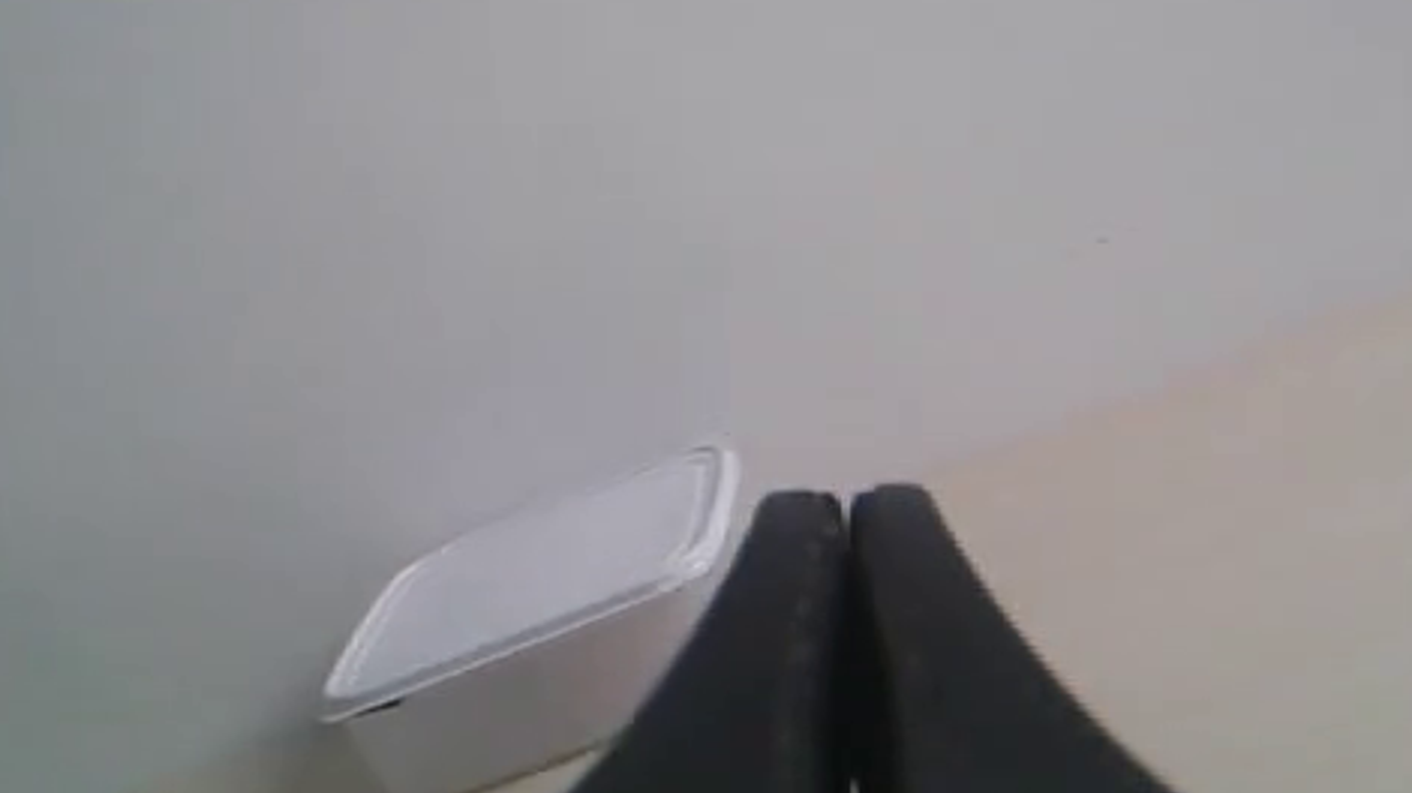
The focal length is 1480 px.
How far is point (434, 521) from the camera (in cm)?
74.7
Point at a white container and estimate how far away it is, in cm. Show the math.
Pixel: (521, 641)
Edges: (326, 717), (718, 564)
Apparent size = sqrt((718 - 326)^2 + (717 - 564)^2) = 421 px
True size ≈ 18.2 cm
Depth = focal length * true size / apparent size = 1480 * 18.2 / 421 = 64.0 cm
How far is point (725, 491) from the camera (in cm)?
67.8
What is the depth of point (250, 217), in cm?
69.6
